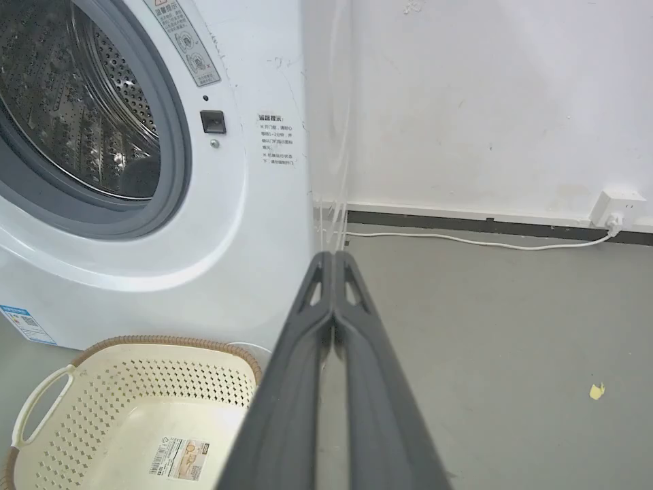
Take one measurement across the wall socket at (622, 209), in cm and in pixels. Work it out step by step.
Real size ≈ 11.6 cm
Edges: (594, 207), (643, 211)
Size in pixels = √((643 - 594)² + (211 - 207)²) = 49 px
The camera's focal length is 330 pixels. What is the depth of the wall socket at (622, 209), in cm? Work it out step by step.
Distance from the camera = focal length × real size / size in pixels = 330 × 11.6 / 49 = 78.1 cm
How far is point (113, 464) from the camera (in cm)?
50.1
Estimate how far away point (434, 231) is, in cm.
92.8
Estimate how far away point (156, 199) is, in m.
0.391
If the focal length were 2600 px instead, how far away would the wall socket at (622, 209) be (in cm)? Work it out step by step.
Distance from the camera = focal length × real size / size in pixels = 2600 × 11.6 / 49 = 615.5 cm
